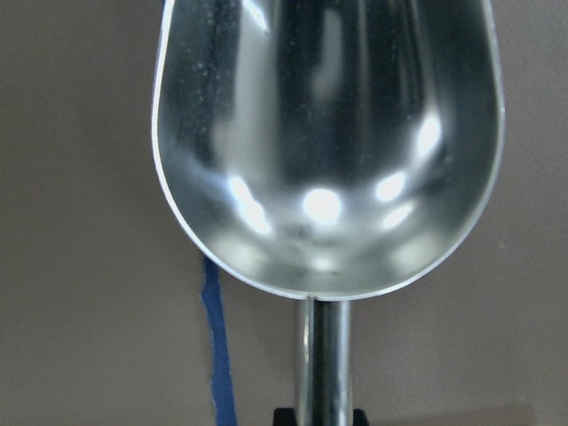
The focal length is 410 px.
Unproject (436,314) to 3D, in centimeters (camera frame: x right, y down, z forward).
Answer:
(6.3, 4.3, 17.2)

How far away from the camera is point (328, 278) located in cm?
12.5

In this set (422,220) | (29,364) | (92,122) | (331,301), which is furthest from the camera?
(29,364)

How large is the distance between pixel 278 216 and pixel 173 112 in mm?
47

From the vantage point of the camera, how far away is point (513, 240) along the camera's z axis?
0.538 ft

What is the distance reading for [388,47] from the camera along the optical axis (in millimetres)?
137

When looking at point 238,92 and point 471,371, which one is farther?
point 471,371

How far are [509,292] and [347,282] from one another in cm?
8.6

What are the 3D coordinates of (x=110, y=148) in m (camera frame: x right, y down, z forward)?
(-0.071, -0.026, 0.168)

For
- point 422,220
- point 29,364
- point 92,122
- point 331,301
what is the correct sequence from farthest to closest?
point 29,364 → point 92,122 → point 422,220 → point 331,301

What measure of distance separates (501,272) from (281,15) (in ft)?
0.427

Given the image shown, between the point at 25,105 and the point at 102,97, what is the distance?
3.3 cm

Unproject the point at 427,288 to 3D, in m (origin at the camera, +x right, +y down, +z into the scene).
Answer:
(0.059, 0.032, 0.170)

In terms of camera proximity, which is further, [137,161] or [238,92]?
[137,161]

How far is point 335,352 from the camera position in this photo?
0.365ft

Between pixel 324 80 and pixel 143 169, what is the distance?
8.2 cm

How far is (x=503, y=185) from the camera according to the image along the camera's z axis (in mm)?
160

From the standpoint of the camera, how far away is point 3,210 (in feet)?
0.578

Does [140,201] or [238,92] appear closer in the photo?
[238,92]

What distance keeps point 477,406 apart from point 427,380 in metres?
0.025

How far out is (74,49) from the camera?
6.34 inches

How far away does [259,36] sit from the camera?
0.444ft

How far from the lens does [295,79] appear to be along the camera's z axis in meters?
0.139
